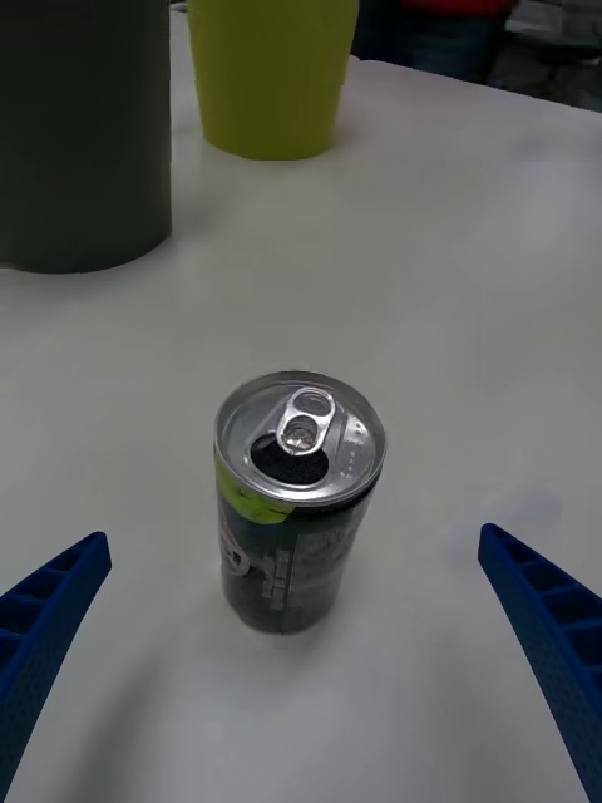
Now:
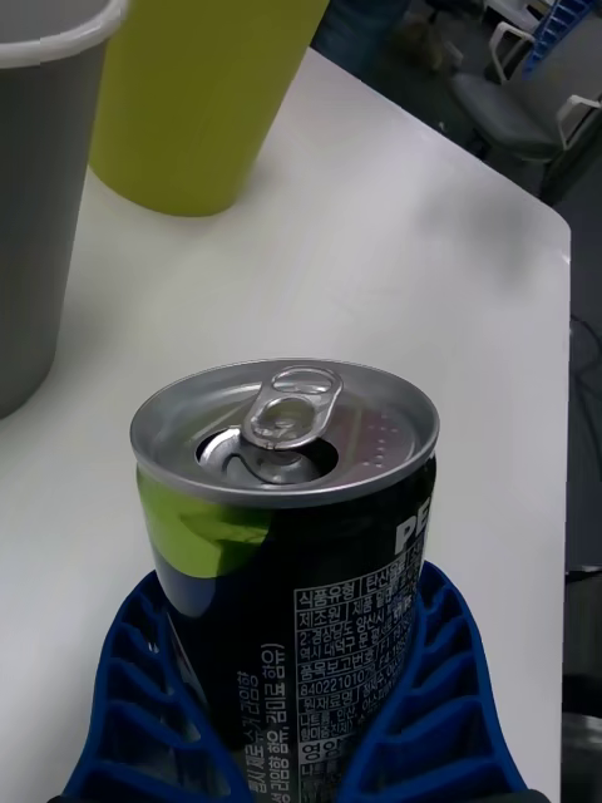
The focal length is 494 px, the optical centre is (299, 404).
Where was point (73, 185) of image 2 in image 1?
[157, 32]
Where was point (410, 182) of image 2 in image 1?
[502, 128]
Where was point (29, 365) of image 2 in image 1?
[144, 212]
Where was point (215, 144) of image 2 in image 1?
[293, 84]
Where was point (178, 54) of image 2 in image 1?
[251, 5]
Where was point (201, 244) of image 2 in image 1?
[293, 175]
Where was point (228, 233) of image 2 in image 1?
[317, 168]
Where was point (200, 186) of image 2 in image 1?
[288, 129]
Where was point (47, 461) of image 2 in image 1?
[157, 286]
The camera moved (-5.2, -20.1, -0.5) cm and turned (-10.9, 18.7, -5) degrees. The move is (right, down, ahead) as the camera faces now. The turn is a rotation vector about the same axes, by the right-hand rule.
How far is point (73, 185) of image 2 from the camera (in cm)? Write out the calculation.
Same point in image 1: (157, 32)
Lens distortion: small
With the camera's turn undone = (157, 32) rotated by (10.9, -18.7, 5) degrees = (-46, -262)
Parallax in y = -262 - 185 = -447 px
Pixels from centre = -262 - 404 = -666 px
Depth = (focal length * move down - pixels from centre * move ahead) / parallax = (494 * (-20.1) - (-666) * (-0.5)) / (-447) = (-9929.4 - 333) / (-447) = -10262.4 / (-447) = 23.0 cm
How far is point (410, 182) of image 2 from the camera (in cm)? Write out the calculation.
Same point in image 1: (502, 128)
Lens distortion: small
With the camera's turn undone = (502, 128) rotated by (10.9, -18.7, 5) degrees = (372, 35)
Parallax in y = 35 - 182 = -147 px
Pixels from centre = 35 - 404 = -369 px
Depth = (focal length * move down - pixels from centre * move ahead) / parallax = (494 * (-20.1) - (-369) * (-0.5)) / (-147) = (-9929.4 - 184.5) / (-147) = -10113.9 / (-147) = 68.8 cm
